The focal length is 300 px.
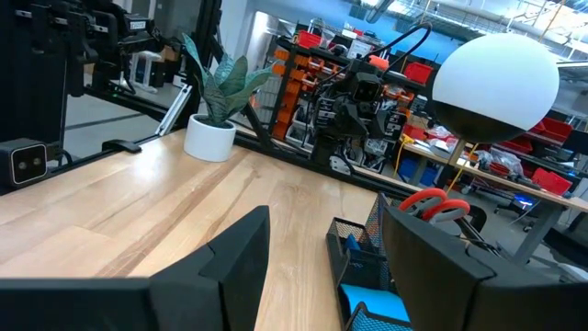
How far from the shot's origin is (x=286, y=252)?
407 mm

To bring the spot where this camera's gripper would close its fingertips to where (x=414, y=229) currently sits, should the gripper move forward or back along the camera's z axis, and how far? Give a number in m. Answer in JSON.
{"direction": "back", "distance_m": 0.026}

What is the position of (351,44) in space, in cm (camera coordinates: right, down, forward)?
(40.3, -89.4, 217.3)

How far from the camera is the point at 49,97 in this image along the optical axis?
0.421 metres

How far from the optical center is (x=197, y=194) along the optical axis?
47.3 cm

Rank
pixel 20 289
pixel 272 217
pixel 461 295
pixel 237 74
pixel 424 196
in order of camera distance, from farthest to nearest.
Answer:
pixel 237 74 → pixel 272 217 → pixel 424 196 → pixel 461 295 → pixel 20 289

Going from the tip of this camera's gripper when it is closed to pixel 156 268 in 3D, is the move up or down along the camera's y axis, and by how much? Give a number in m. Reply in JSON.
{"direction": "down", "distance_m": 0.088}

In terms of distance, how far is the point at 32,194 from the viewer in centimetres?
35.3

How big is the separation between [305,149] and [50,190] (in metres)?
0.581

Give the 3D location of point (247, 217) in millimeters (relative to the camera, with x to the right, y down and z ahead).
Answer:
(-15, 16, 94)

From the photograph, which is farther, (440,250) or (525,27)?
(525,27)

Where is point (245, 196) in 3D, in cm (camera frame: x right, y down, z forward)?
(-8.8, 5.1, 52.0)

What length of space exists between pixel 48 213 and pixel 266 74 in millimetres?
388

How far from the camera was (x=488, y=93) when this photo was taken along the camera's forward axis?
0.491m

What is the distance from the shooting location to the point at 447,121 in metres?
0.566

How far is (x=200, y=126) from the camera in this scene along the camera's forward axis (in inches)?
23.10

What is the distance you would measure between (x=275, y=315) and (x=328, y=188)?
40.9 cm

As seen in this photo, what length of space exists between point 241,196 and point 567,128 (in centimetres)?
448.1

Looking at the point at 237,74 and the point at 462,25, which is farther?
the point at 462,25

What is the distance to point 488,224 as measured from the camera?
3410 millimetres

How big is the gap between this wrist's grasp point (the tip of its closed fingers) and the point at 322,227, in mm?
404

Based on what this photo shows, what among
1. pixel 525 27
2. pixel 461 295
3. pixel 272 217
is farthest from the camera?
pixel 525 27

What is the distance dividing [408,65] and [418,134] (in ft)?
1.933

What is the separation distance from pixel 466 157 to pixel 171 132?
223.9 cm

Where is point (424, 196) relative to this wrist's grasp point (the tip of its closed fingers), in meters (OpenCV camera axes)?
(0.129, 0.014, 0.214)

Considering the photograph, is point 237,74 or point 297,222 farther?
point 237,74

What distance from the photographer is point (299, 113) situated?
236.8 centimetres
